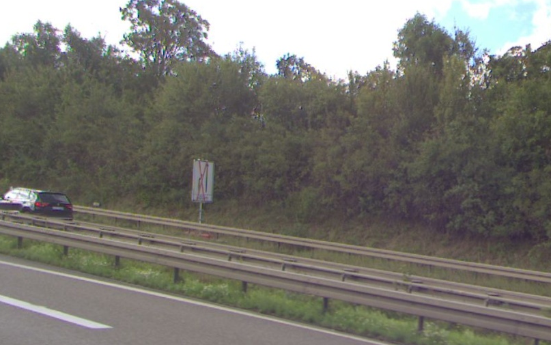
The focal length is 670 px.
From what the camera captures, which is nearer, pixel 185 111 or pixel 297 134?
pixel 297 134

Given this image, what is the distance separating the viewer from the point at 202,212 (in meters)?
38.0

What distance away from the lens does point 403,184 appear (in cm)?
3098

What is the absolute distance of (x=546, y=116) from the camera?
28982 mm

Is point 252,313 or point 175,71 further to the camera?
point 175,71

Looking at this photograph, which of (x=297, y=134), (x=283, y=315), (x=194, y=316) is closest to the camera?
(x=194, y=316)

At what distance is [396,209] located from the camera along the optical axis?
31277 mm

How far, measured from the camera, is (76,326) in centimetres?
867

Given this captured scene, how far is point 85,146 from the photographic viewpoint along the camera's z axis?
48.4 m

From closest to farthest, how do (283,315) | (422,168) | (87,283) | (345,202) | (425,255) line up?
(283,315) < (87,283) < (425,255) < (422,168) < (345,202)

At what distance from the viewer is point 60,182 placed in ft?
151

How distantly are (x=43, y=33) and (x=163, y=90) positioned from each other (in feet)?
67.2

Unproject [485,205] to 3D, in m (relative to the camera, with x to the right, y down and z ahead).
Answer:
(8.81, 1.26, 27.47)

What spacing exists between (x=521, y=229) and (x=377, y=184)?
26.5 ft

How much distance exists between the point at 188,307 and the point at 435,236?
760 inches

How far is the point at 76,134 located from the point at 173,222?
1607 cm

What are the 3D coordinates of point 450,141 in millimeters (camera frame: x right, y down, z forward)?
(7811, -1379, 29586)

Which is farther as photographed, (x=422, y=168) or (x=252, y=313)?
(x=422, y=168)

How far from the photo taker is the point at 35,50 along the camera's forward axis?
6531 centimetres

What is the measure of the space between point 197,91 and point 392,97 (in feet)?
44.7

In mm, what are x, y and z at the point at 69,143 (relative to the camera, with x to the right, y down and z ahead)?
(-13139, -1642, 48585)

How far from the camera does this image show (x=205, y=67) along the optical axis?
44.4 meters

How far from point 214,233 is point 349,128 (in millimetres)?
8667
